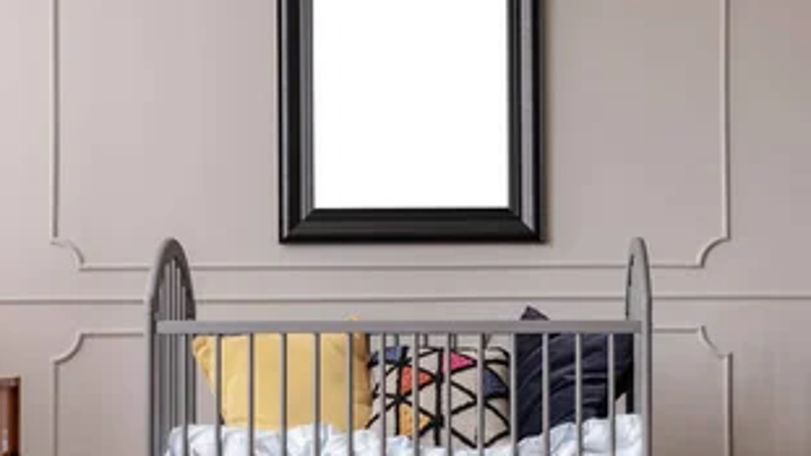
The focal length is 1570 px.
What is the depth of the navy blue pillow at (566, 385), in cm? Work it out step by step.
Endpoints: (516, 385), (633, 385)
True span ~ 28.2 cm
Span in pixels = 633 - 516 = 117 px
Distance = focal length * true span / span in pixels = 1570 * 28.2 / 117 = 378.4 cm
